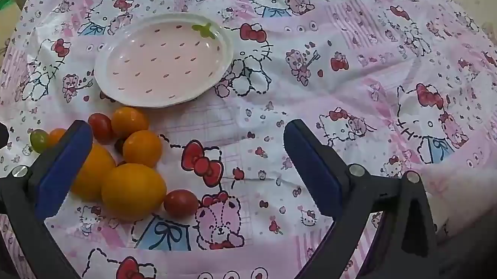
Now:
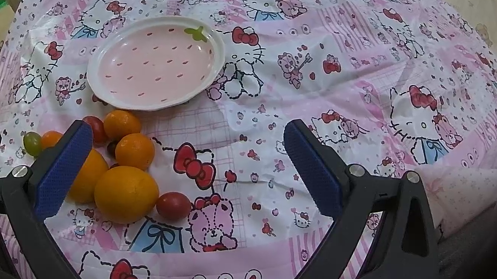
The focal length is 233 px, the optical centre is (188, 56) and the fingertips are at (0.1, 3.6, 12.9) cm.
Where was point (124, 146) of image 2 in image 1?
[132, 143]
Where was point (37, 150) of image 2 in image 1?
[43, 147]
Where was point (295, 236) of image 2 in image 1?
[302, 234]
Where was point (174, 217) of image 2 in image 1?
[181, 214]
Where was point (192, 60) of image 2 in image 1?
[200, 56]
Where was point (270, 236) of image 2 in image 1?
[277, 234]
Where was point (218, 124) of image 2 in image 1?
[226, 121]
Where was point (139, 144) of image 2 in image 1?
[147, 142]
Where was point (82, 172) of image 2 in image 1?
[85, 171]
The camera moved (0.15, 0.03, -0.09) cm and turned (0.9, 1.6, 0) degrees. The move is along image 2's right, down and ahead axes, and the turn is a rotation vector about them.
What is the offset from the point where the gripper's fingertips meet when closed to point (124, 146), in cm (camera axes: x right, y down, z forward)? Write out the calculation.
Same point in image 1: (132, 143)
Lens distortion: small
With the camera's turn undone = (132, 143) rotated by (-0.9, -1.6, 0) degrees = (125, 148)
Shift in y = 148 - 146 = 2 px, too small to triangulate
Depth: about 22.3 cm
Right of the camera: about -6.6 cm
Down from the camera: about 9.3 cm
Offset = (right, down, depth) - fingertips = (-6.6, 9.3, 22.3) - (0.1, 3.6, 12.9) = (-6.7, 5.7, 9.4) cm
Would closing now pinch that exact spot? no
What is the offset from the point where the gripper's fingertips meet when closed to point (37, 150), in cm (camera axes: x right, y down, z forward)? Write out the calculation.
Same point in image 1: (43, 147)
Lens distortion: too large to triangulate
Depth: about 22.9 cm
Right of the camera: about -18.8 cm
Down from the camera: about 11.7 cm
Offset = (right, down, depth) - fingertips = (-18.8, 11.7, 22.9) - (0.1, 3.6, 12.9) = (-18.9, 8.1, 10.0) cm
Would closing now pinch that exact spot? no
